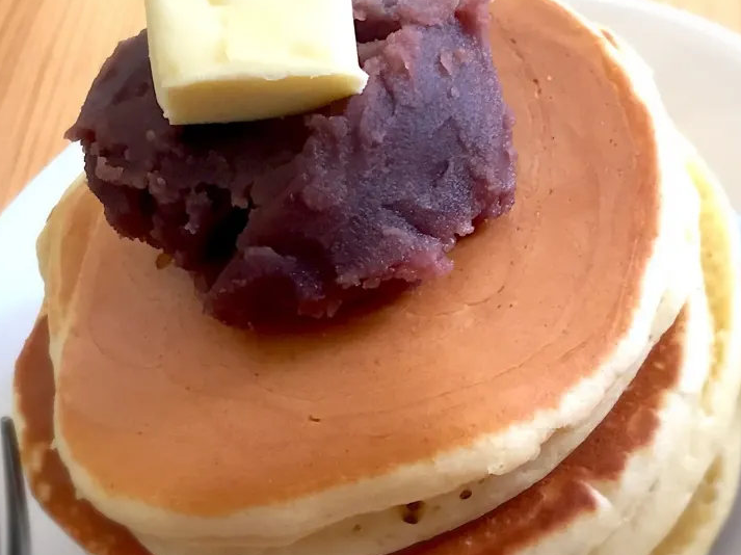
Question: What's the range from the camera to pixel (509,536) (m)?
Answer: 0.252 metres.

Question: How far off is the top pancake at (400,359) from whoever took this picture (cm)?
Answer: 24.5 centimetres.

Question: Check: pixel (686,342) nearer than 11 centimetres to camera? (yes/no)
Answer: No.

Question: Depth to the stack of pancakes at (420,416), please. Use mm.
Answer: 239 millimetres.

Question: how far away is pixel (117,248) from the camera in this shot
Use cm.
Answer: 27.3 centimetres.

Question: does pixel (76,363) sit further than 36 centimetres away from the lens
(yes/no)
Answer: No.

